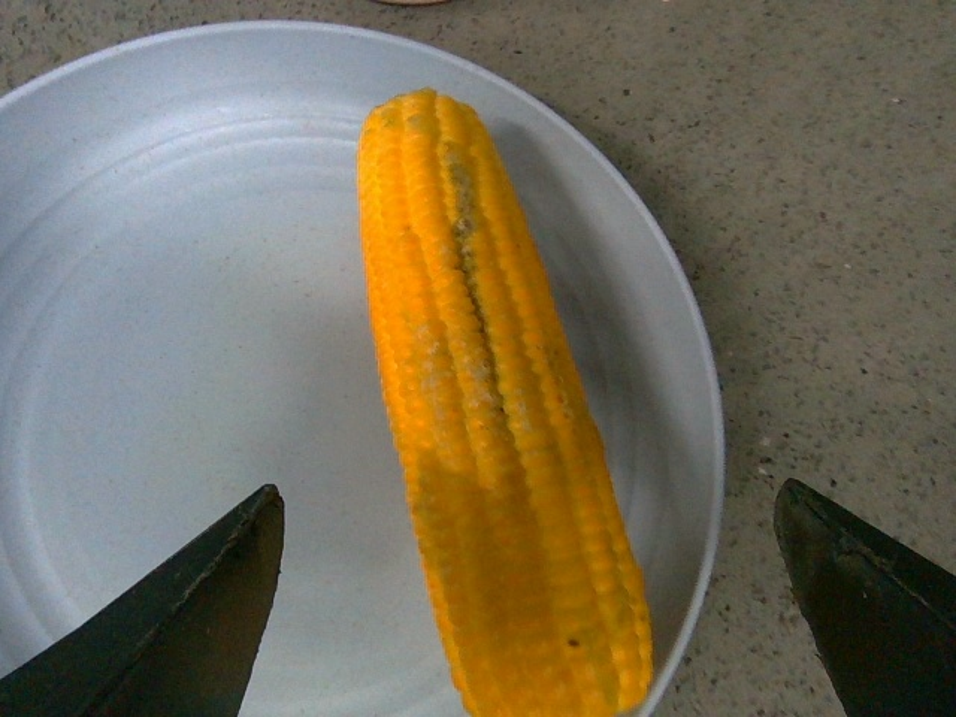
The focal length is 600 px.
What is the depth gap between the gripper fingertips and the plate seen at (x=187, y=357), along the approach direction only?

Approximately 2.7 in.

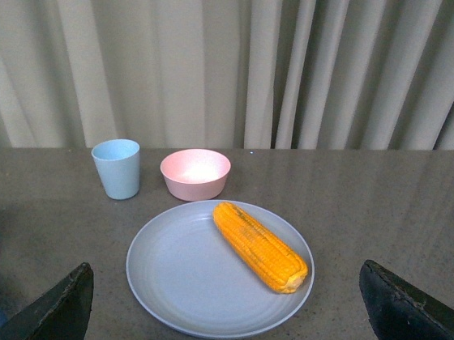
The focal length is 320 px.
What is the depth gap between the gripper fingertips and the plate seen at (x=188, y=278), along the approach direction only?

Approximately 8.5 in.

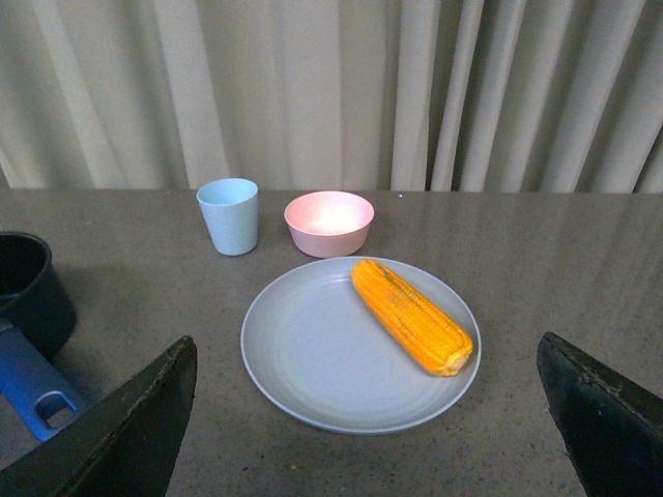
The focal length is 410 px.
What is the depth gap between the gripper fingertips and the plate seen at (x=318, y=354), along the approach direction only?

Approximately 8.7 in.

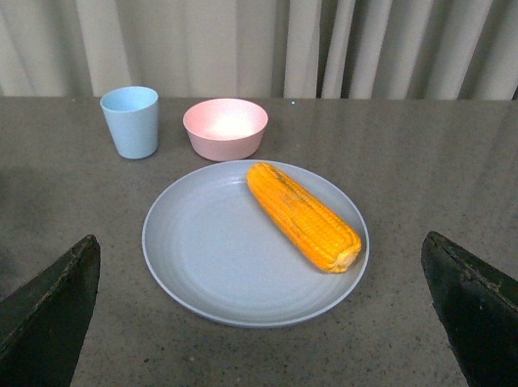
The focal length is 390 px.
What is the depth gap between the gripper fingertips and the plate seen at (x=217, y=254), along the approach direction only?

Approximately 8.6 in.

